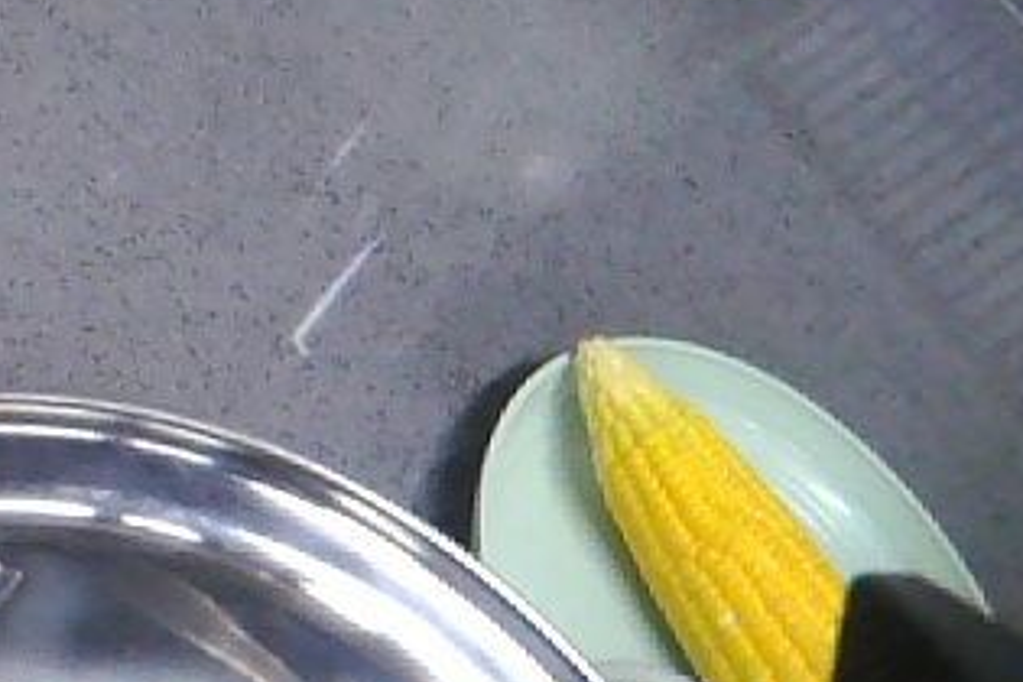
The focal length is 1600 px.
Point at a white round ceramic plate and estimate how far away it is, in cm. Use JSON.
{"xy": [543, 527], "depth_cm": 48.0}
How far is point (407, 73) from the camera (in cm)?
60.2
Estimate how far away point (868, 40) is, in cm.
77.4
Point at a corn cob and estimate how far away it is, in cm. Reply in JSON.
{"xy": [738, 576], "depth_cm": 44.6}
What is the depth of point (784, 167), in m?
0.677
